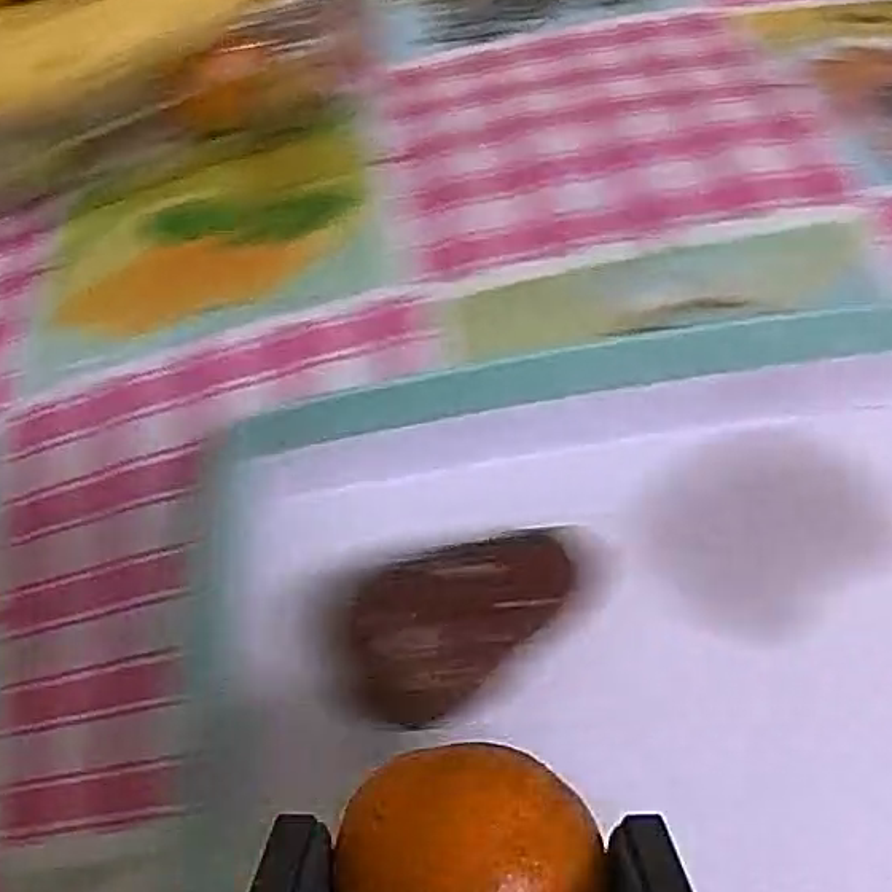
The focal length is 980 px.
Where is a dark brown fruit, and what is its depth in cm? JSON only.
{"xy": [432, 623], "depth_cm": 17.9}
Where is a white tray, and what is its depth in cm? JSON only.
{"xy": [875, 623], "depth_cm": 19.0}
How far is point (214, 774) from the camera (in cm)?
18.2
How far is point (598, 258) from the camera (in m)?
0.241
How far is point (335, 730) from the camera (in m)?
0.203
